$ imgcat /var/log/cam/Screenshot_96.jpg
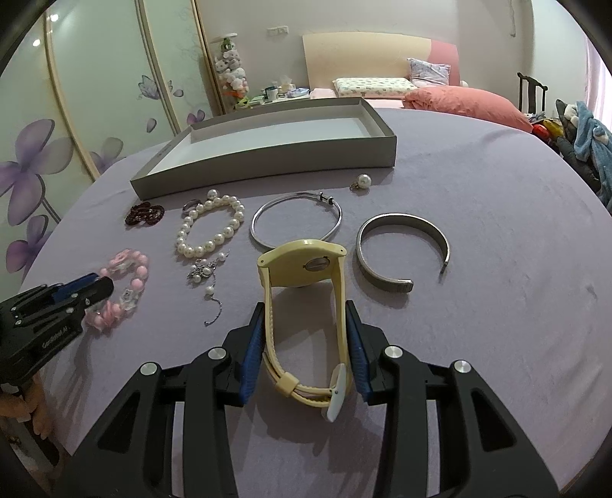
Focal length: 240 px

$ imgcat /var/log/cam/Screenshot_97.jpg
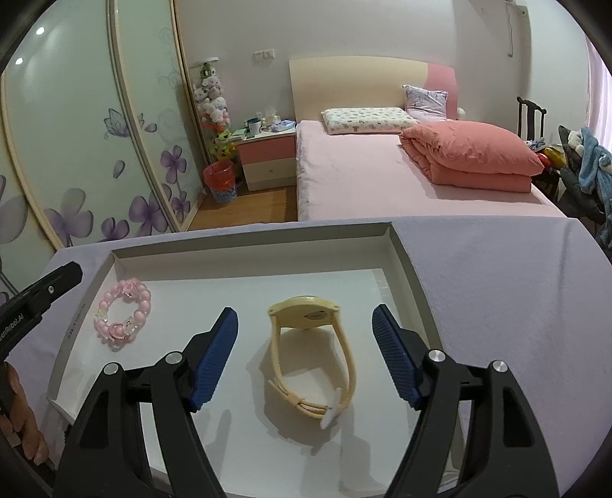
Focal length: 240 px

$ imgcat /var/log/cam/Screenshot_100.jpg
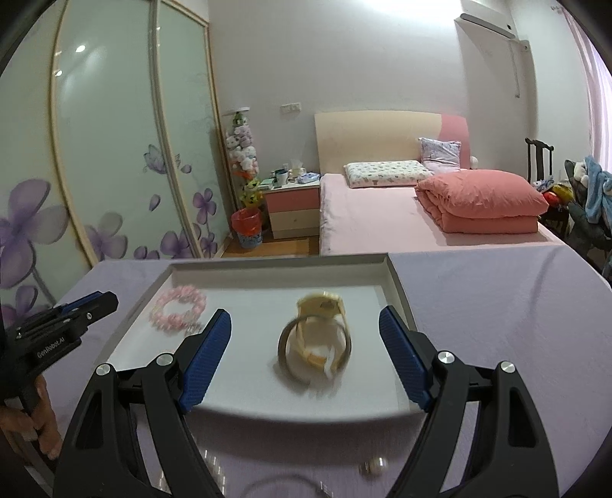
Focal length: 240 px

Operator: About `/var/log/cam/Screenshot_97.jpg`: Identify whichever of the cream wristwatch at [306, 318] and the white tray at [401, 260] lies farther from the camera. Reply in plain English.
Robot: The white tray is further.
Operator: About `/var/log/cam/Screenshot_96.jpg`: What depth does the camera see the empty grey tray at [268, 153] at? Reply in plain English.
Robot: Roughly 0.223 meters.
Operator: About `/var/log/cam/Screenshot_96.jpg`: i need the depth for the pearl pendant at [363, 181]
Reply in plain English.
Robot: That's 0.205 meters.
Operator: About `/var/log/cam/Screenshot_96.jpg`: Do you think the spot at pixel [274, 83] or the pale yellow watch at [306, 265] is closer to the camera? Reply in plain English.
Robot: Should be the pale yellow watch at [306, 265].
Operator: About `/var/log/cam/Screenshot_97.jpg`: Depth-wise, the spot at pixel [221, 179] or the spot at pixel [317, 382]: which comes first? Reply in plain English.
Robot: The spot at pixel [317, 382] sits closer.
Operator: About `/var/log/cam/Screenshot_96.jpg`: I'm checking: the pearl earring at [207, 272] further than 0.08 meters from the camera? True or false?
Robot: True
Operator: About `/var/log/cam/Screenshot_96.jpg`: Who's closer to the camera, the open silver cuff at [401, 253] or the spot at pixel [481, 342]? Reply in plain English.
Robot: The closer one is the spot at pixel [481, 342].
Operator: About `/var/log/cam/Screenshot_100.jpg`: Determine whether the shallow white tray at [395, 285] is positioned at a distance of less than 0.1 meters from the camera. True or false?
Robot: False
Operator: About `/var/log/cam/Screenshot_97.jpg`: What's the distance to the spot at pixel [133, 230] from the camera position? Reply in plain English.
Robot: That's 1.075 meters.
